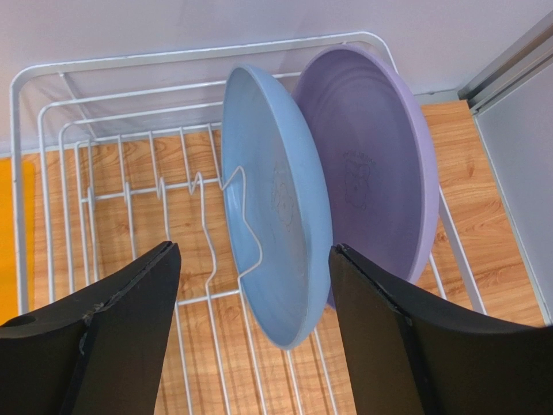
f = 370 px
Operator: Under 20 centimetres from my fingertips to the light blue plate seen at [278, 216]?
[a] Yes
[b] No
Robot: a
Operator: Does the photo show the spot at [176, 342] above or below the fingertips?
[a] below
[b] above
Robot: a
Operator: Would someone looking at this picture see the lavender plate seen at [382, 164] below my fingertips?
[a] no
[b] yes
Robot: a
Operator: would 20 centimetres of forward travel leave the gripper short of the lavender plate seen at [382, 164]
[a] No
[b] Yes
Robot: a
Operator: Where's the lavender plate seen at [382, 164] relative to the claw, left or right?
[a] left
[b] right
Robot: b
